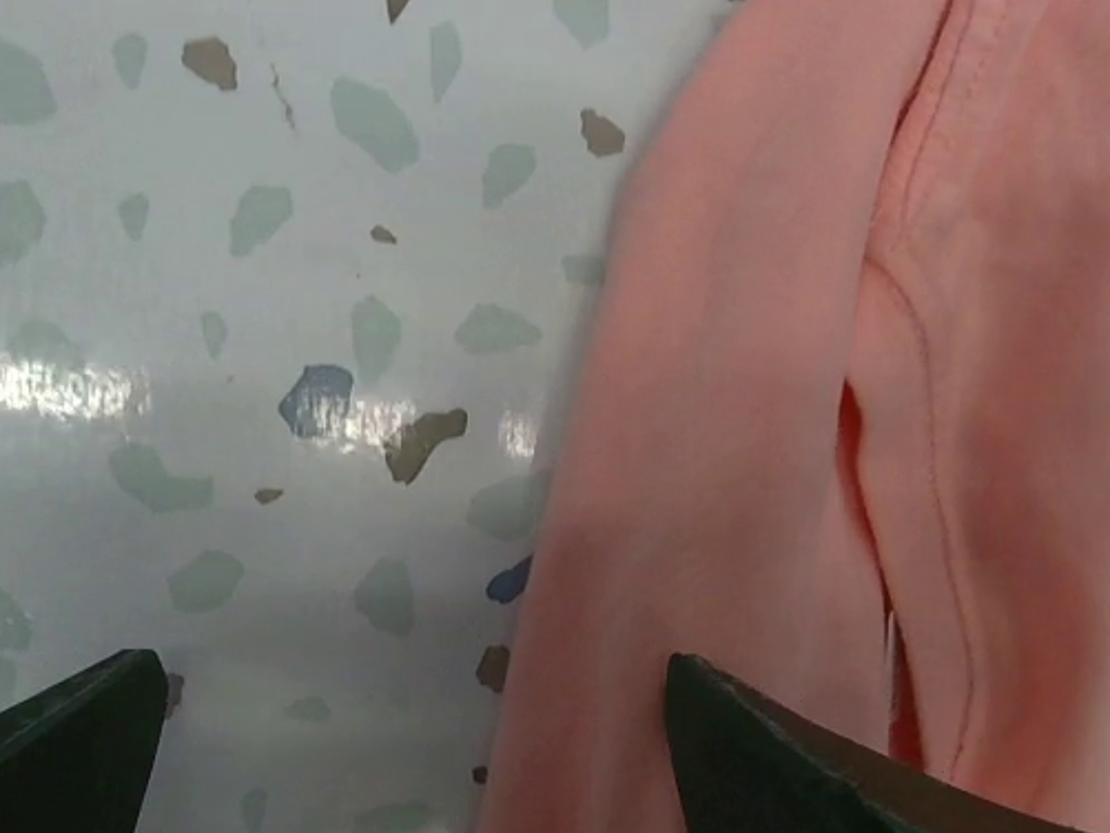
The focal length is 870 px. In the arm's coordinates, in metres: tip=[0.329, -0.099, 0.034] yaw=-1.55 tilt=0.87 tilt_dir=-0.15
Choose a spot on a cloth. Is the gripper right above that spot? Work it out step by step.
Cloth: at (867, 404)
Spot straight below the gripper: (392, 657)
Gap right in the image ≈ 0.093 m
Gap up in the image ≈ 0.051 m
Image right, in the arm's axes = (cos(yaw), sin(yaw)) = (cos(-1.55), sin(-1.55)) = (0.021, -1.000)
Image up, in the arm's axes = (-sin(yaw), cos(yaw)) = (1.000, 0.021)
Move = gap right × image right + gap up × image up = 0.093 × (0.021, -1.000) + 0.051 × (1.000, 0.021) = (0.053, -0.092) m
Target = tip + move = (0.329, -0.099) + (0.053, -0.092) = (0.382, -0.191) m
Distance to move = √(0.053² + (-0.092)²) = 0.106 m
Lined up (within 0.02 m)? 0.106 ≥ 0.02, so no
